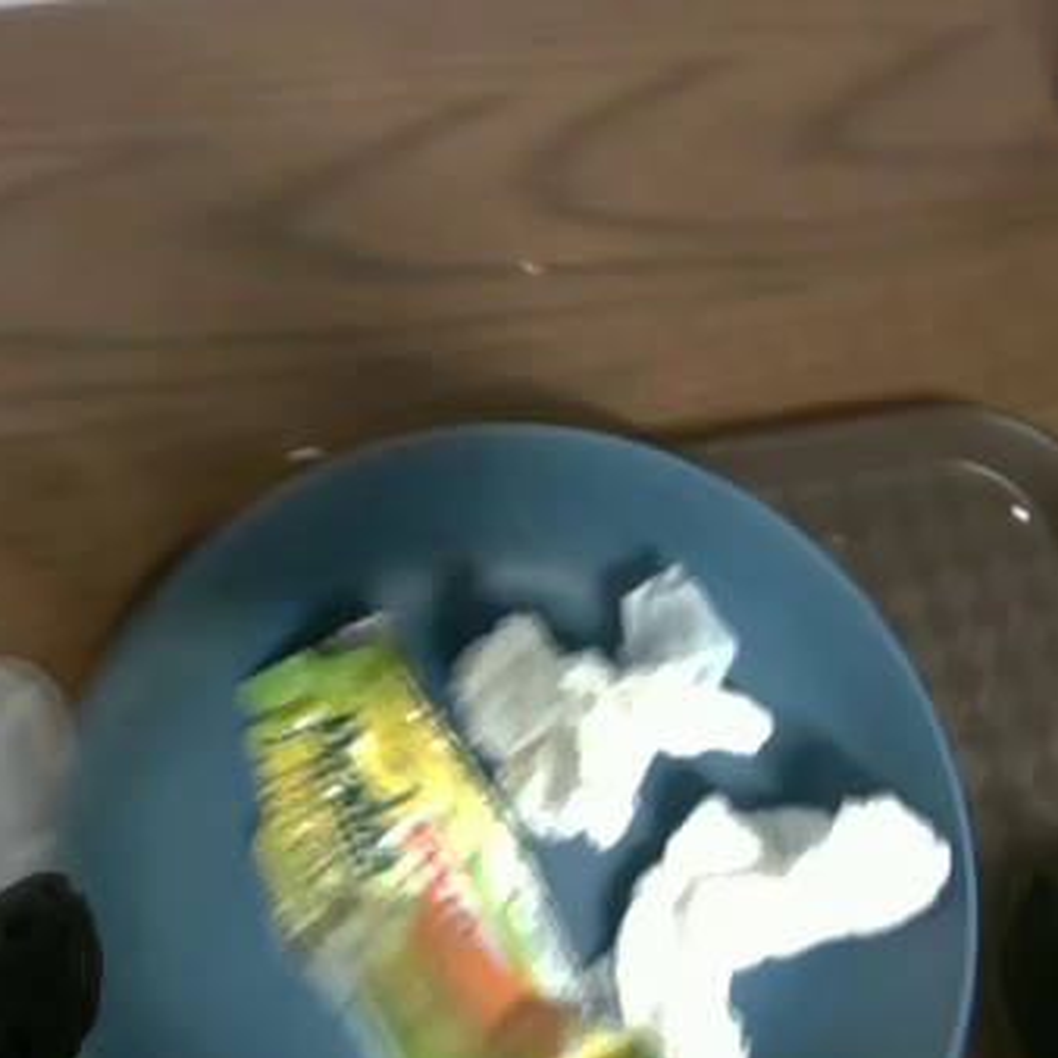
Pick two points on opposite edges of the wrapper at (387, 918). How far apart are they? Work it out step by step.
Real span ≈ 5.6 cm
Edge pixels: (309, 967), (519, 836)
Span in the image = √((519 - 309)² + (967 - 836)²) = 248 px
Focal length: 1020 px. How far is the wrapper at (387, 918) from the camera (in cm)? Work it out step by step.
Distance from the camera = focal length × real span / span in the image = 1020 × 5.6 / 248 = 23.0 cm
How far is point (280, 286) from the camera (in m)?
0.309
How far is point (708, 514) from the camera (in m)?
0.258
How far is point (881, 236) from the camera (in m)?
0.349
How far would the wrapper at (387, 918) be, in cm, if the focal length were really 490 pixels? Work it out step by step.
Distance from the camera = focal length × real span / span in the image = 490 × 5.6 / 248 = 11.1 cm
